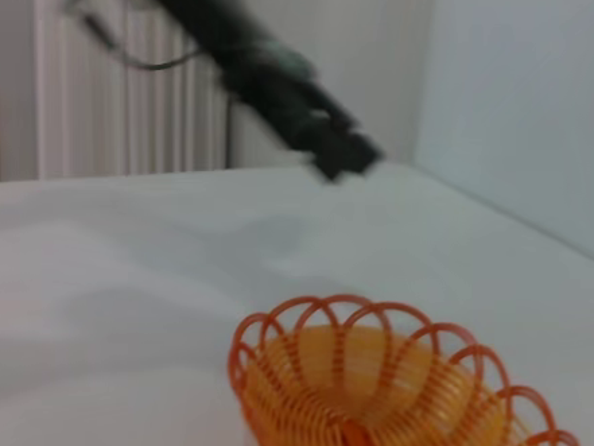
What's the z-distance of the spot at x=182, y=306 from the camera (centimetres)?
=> 50 centimetres.
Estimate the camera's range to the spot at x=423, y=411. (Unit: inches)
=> 15 inches.
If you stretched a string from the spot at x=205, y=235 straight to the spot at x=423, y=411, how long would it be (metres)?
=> 0.28 metres.
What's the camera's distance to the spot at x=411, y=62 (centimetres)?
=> 100 centimetres.
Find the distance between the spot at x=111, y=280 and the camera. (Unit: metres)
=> 0.53 metres.
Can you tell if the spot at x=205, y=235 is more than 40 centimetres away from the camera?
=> Yes.
